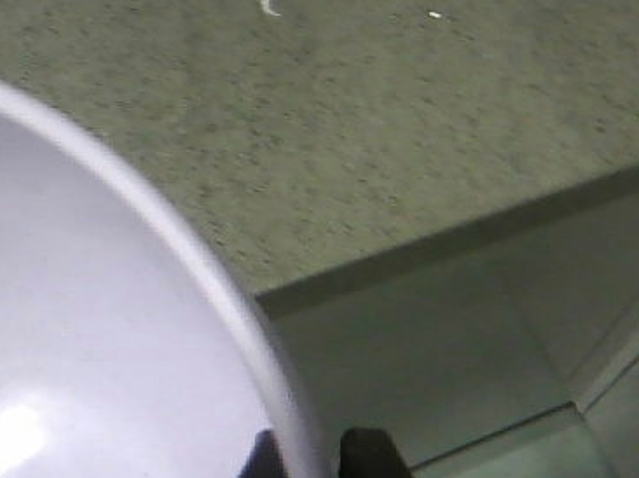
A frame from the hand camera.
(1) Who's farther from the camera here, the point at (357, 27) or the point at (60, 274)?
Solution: From the camera's viewpoint, the farther of the point at (357, 27) and the point at (60, 274) is the point at (357, 27).
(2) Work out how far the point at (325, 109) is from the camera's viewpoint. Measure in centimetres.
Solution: Measured from the camera, the point at (325, 109) is 44.7 centimeters away.
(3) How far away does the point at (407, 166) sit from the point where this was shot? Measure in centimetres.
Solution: Measured from the camera, the point at (407, 166) is 43.0 centimeters away.
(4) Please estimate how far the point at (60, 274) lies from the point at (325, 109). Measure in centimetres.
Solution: The distance from the point at (60, 274) to the point at (325, 109) is 31.5 centimeters.
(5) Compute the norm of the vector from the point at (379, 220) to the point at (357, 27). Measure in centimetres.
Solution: The segment joining the point at (379, 220) and the point at (357, 27) has a length of 12.1 centimeters.
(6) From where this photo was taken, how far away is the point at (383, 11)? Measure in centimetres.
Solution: The photo places the point at (383, 11) at a depth of 47.8 centimeters.
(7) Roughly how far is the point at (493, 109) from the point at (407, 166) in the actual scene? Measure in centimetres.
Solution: A straight line from the point at (493, 109) to the point at (407, 166) would be 5.7 centimeters long.
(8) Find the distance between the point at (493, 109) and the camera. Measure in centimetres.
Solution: In this image, the depth of the point at (493, 109) is roughly 44.6 centimeters.
